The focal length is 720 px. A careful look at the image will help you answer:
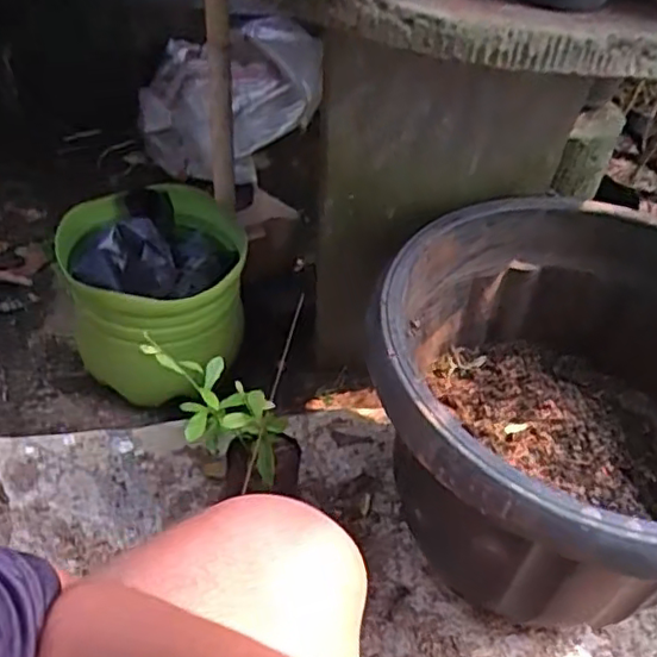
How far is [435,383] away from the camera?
35.86 inches

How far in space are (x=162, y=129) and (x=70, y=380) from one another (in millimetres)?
729

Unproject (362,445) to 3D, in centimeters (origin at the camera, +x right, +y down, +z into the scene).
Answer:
(5.0, 17.1, 104.3)

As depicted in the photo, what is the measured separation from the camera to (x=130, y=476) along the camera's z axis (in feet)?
3.200

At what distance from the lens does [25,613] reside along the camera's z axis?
307mm

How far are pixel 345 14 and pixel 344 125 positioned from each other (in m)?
0.306

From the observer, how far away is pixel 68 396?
1068 mm

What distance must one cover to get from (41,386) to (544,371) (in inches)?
28.84

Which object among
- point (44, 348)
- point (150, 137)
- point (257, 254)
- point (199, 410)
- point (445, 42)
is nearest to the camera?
point (445, 42)

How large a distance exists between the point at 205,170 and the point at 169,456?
2.179ft

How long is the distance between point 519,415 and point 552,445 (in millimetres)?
55

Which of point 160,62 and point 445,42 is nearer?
point 445,42

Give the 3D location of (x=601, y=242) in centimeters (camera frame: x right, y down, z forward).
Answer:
(34.4, -10.8, 90.1)

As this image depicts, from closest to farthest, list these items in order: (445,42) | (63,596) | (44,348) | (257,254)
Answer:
(63,596) < (445,42) < (44,348) < (257,254)

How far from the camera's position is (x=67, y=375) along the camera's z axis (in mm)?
1088

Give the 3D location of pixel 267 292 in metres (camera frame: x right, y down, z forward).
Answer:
(-0.116, -0.069, 1.366)

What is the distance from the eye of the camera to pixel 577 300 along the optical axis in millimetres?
948

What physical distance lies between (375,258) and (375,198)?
0.098 m

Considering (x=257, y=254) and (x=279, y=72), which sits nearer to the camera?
(x=257, y=254)

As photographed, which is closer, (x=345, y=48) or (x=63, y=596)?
(x=63, y=596)

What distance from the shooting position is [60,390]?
1.075m

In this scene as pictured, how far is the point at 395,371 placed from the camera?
65.6 centimetres

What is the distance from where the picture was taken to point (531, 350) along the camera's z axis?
39.45 inches
